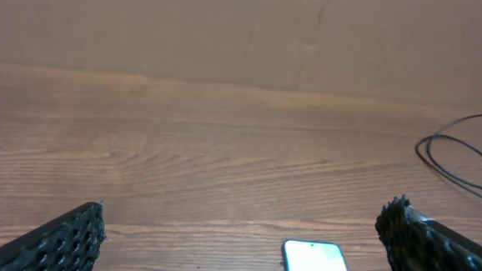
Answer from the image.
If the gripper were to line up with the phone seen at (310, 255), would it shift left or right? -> right
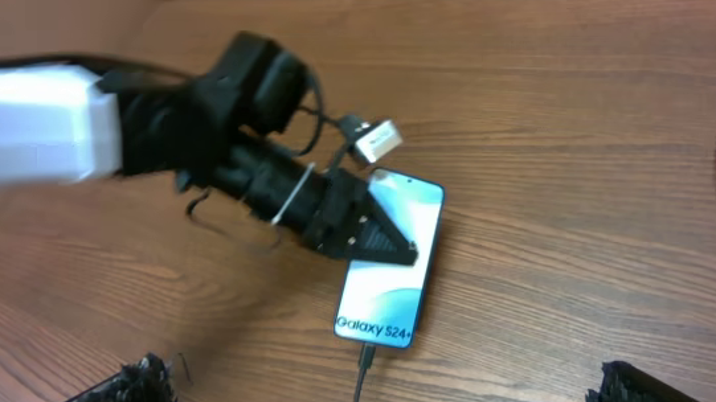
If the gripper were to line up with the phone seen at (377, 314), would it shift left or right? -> left
